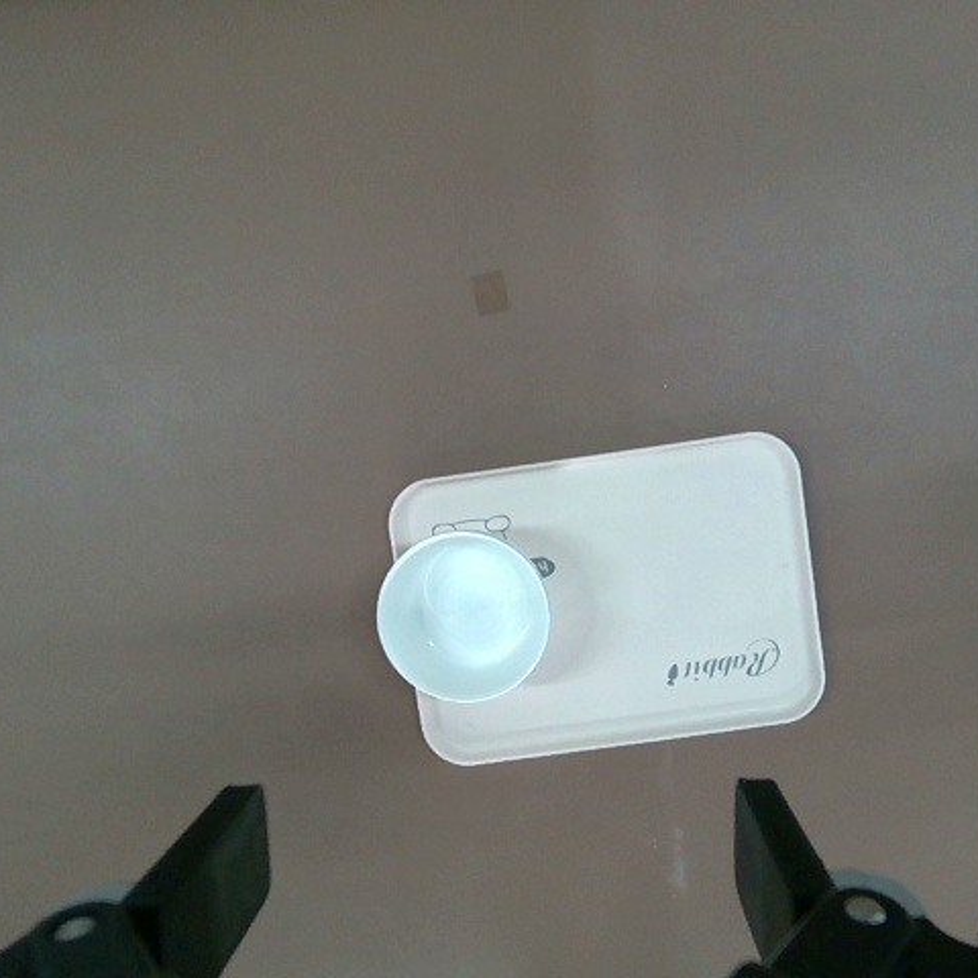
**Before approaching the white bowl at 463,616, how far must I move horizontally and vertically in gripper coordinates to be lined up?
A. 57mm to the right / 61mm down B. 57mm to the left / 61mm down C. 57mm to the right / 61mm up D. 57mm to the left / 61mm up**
B. 57mm to the left / 61mm down

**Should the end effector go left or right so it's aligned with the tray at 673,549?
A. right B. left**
A. right

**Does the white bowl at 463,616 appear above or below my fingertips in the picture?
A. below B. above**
B. above

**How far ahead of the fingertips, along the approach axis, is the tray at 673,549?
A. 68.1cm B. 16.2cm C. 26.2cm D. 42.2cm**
D. 42.2cm

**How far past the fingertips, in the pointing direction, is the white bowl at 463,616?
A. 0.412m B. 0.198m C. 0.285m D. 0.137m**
A. 0.412m

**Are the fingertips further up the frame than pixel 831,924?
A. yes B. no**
A. yes

